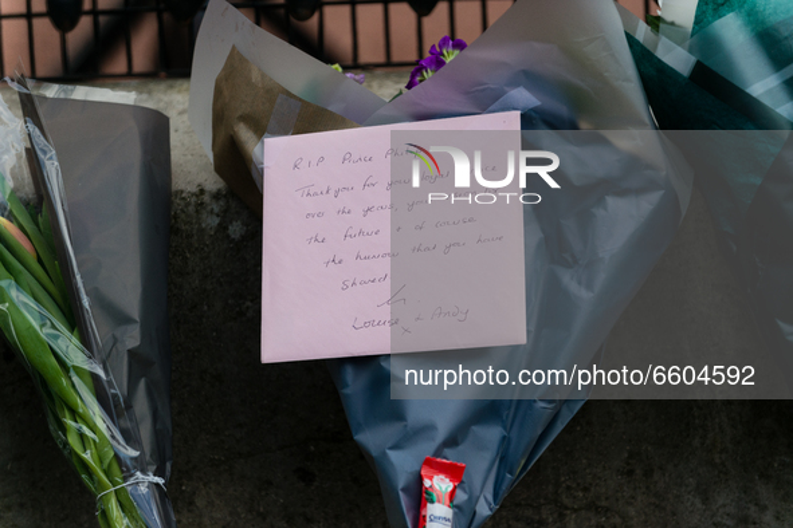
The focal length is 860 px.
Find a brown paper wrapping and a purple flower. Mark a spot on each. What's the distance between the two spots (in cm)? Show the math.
Brown paper wrapping: pixel (252, 121), depth ≈ 53.1 cm
Purple flower: pixel (435, 59), depth ≈ 55.4 cm
Offset across the image ≈ 12.2 cm
Depth offset = 55.4 − 53.1 = 2.3 cm
Distance = √(offset across the image² + depth offset²) = √(12.2² + 2.3²) = 12.4 cm
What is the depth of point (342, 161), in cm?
52.8
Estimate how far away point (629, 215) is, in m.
0.511
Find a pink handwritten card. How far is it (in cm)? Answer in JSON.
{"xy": [391, 241], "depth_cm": 52.0}
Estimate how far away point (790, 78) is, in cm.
49.1
